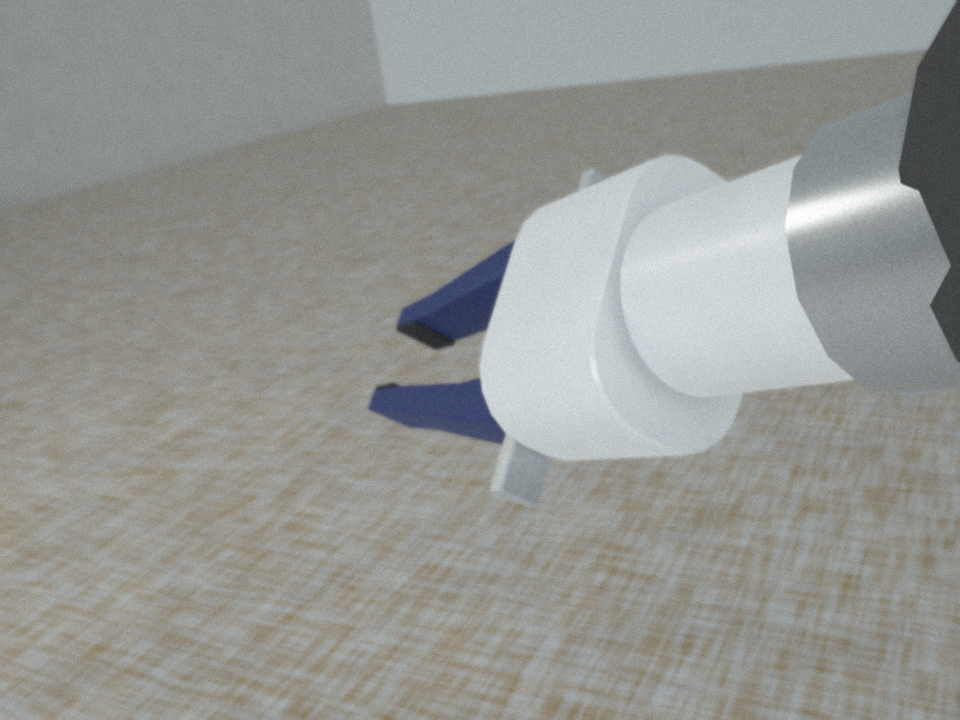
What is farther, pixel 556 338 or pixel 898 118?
pixel 556 338

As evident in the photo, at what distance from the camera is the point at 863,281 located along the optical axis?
0.529 ft

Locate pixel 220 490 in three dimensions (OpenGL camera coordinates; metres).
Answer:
(-0.272, -0.137, -0.983)

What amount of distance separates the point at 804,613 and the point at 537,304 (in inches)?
20.13

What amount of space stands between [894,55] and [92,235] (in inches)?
134.93

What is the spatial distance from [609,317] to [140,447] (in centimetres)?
101.1

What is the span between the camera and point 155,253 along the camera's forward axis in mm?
2254

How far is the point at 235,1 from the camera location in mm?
4441

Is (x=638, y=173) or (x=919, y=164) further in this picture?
(x=638, y=173)

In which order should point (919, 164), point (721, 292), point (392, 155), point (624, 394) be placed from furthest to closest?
point (392, 155) → point (624, 394) → point (721, 292) → point (919, 164)

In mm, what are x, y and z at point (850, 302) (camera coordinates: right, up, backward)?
(65, 10, -165)

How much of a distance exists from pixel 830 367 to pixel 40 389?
1403mm

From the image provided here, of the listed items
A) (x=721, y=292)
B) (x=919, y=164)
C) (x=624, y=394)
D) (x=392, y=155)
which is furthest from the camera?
(x=392, y=155)

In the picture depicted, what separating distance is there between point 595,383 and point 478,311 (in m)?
0.12

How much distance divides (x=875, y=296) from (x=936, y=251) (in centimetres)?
1.4

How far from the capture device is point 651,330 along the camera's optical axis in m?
0.21

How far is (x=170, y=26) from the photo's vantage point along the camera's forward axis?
410.2cm

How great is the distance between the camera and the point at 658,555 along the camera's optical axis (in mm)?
757

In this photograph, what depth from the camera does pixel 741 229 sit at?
189mm

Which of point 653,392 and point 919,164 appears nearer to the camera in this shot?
point 919,164

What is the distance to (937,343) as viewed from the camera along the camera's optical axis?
0.16 metres

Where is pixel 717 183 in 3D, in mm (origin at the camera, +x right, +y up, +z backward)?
(62, 46, -245)

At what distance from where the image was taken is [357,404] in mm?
1156
